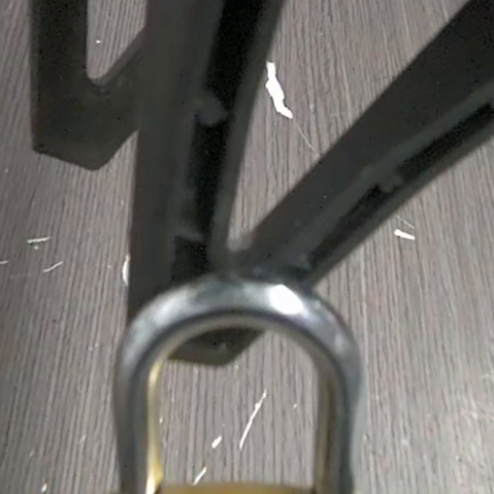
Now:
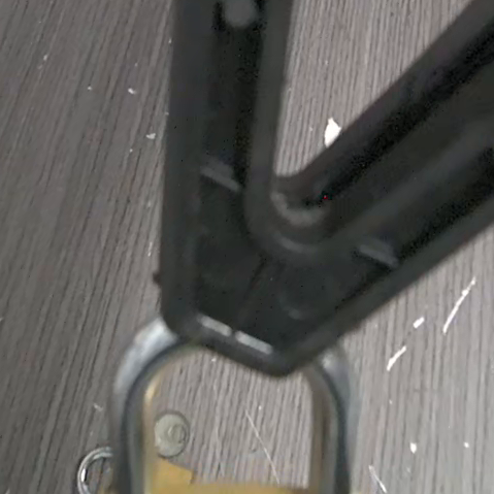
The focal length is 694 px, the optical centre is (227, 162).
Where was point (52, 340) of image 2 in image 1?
out of view
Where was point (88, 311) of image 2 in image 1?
out of view
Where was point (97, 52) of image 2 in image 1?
out of view
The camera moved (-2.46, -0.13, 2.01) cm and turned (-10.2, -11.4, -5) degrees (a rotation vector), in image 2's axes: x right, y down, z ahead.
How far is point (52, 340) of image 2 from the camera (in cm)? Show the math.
Match in image 1: out of view, so can't triangulate
Depth by eye ≈ 23.8 cm
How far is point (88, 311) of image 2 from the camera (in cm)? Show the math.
Match in image 1: out of view, so can't triangulate
Depth by eye ≈ 24.1 cm
